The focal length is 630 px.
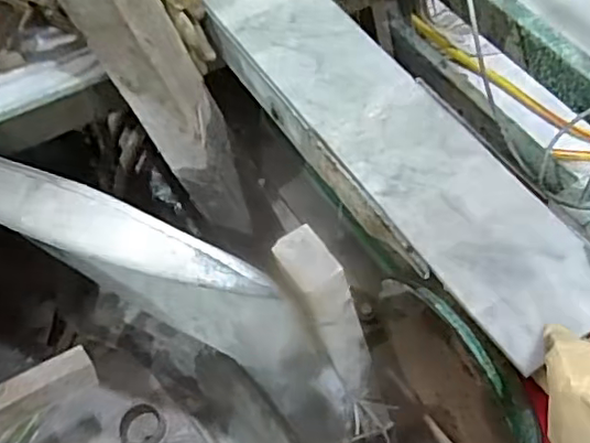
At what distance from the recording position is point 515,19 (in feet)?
4.203

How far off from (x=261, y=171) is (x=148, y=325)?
0.477 metres

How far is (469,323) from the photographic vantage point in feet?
1.966

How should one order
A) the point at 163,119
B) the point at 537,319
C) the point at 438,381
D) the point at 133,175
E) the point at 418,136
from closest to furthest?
the point at 537,319
the point at 418,136
the point at 438,381
the point at 163,119
the point at 133,175

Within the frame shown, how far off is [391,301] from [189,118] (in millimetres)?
384

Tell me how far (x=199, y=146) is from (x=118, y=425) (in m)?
0.703

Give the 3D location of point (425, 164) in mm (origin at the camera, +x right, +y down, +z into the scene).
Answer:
(148, -63, 693)

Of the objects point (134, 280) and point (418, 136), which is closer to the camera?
point (418, 136)

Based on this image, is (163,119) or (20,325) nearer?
(163,119)

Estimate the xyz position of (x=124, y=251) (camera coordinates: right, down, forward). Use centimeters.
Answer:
(-20.9, 4.0, 82.0)

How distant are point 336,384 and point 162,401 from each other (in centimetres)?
68.0

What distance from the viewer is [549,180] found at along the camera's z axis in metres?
1.412

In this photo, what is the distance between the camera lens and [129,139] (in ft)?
5.100

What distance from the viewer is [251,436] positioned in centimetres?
123.0

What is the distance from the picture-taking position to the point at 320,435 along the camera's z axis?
967 mm

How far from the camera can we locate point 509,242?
0.635 meters

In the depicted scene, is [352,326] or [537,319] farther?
[352,326]

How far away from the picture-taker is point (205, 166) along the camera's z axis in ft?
3.141

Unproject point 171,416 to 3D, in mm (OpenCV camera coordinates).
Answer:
(-253, 408, 1340)

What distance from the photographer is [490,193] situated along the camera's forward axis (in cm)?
66.4

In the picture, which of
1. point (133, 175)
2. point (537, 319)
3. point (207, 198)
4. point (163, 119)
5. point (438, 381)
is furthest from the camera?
point (133, 175)

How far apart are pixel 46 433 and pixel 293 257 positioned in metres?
0.913

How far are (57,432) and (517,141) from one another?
3.964 ft
